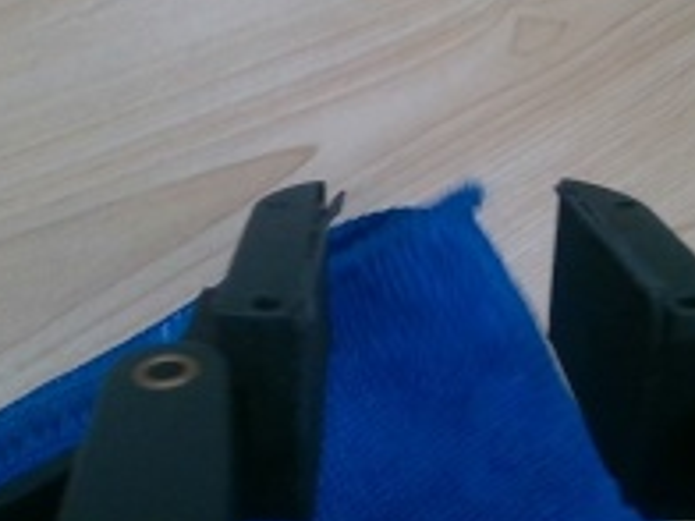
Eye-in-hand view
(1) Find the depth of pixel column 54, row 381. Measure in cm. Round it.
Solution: roughly 13 cm
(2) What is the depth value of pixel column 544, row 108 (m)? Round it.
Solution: roughly 0.19 m
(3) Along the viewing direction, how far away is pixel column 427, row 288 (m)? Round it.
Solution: roughly 0.14 m
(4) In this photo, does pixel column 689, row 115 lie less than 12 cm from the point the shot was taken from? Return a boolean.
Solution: false
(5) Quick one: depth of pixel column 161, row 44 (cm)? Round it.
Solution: roughly 17 cm
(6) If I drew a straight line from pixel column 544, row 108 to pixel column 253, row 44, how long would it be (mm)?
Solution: roughly 73 mm
